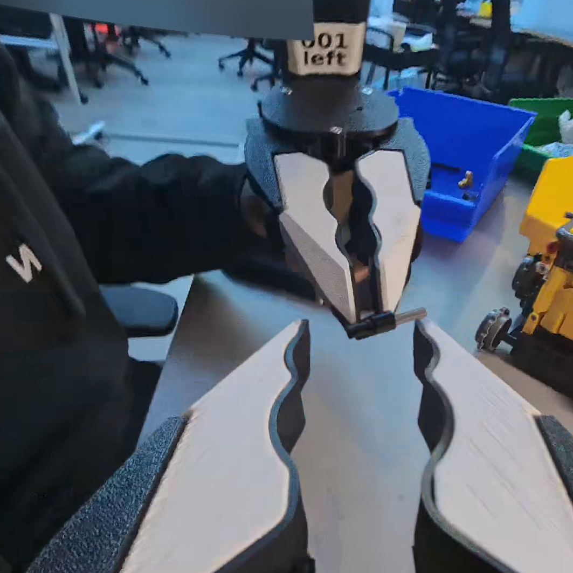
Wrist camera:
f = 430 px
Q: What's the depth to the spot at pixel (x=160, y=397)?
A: ~30.0 cm
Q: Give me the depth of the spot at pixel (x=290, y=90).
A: ~26.1 cm
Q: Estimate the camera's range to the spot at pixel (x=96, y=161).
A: ~39.3 cm
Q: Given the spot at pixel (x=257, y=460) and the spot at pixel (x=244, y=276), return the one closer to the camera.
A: the spot at pixel (x=257, y=460)
